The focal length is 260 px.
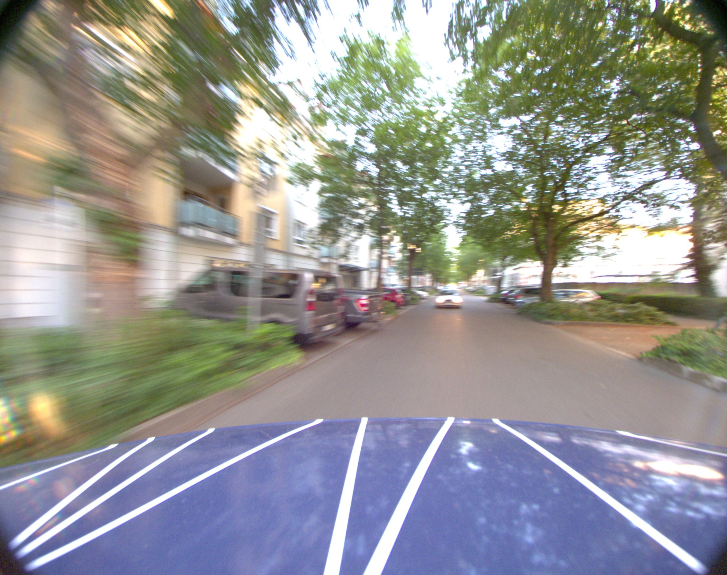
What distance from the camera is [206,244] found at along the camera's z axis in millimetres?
10371

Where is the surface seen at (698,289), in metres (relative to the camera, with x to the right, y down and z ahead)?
(17.54, -0.06, 13.41)

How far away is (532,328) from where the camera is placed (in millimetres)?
10596

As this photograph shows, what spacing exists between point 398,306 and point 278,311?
13001mm

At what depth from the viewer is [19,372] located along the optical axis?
299 centimetres

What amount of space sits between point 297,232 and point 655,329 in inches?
707

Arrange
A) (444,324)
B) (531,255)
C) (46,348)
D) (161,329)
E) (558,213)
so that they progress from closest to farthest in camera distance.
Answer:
(161,329)
(46,348)
(444,324)
(558,213)
(531,255)

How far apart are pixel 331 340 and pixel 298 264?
36.9ft

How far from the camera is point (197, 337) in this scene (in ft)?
15.7

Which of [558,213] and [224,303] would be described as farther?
[558,213]

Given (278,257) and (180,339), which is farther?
(278,257)

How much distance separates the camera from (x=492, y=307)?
67.7 feet

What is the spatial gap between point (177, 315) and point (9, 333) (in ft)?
18.2

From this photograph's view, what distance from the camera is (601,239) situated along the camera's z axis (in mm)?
15563

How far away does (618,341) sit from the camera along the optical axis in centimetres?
801

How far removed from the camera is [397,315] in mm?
13892

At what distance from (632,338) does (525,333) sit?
305 centimetres

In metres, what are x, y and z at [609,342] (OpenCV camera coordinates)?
(7.73, 1.62, 8.05)

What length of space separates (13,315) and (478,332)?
12683mm

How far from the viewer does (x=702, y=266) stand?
1332 centimetres

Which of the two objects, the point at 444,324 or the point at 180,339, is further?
the point at 444,324

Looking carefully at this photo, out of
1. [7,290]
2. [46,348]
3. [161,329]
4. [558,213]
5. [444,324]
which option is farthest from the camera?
[558,213]

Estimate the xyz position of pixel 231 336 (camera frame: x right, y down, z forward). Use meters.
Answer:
(-2.66, 0.92, 5.10)
